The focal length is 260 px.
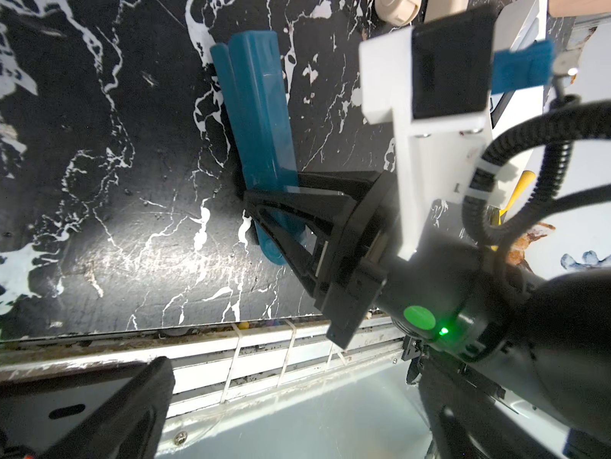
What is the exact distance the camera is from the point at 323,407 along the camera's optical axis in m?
0.34

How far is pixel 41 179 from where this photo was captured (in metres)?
0.12

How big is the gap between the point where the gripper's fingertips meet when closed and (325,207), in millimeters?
86

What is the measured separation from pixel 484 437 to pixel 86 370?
0.20 metres

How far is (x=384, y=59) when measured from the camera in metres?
0.10

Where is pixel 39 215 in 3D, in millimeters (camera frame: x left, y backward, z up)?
(132, -122, 6)

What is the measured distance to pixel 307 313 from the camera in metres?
0.27

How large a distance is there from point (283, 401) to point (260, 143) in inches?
10.12

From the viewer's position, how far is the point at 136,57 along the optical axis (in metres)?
0.13

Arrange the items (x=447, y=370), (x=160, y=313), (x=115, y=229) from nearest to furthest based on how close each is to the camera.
(x=447, y=370) < (x=115, y=229) < (x=160, y=313)

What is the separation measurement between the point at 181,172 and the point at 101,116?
46 mm

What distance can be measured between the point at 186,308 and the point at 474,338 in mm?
178

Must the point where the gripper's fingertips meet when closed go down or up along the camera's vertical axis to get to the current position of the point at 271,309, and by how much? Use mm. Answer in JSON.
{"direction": "down", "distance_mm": 20}

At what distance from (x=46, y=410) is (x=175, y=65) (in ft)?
0.64

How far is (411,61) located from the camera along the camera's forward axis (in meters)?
0.10

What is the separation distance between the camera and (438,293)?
13.6 centimetres

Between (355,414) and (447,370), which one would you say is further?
(355,414)

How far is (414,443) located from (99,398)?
0.79 metres

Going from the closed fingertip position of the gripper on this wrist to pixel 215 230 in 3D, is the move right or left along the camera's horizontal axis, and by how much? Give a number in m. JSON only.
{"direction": "left", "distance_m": 0.062}

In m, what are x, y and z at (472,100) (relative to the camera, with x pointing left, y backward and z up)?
(-0.063, -0.098, 0.046)

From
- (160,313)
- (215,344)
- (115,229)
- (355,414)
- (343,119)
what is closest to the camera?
(115,229)

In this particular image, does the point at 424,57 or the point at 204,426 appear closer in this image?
the point at 424,57

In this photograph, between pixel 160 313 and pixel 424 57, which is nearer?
pixel 424 57

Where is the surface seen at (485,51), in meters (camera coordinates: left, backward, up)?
(-0.063, -0.091, 0.059)

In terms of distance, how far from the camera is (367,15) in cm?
21.7

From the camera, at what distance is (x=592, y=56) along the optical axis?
0.63 m

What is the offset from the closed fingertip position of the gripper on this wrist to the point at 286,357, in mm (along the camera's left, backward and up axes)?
(18, -171, -75)
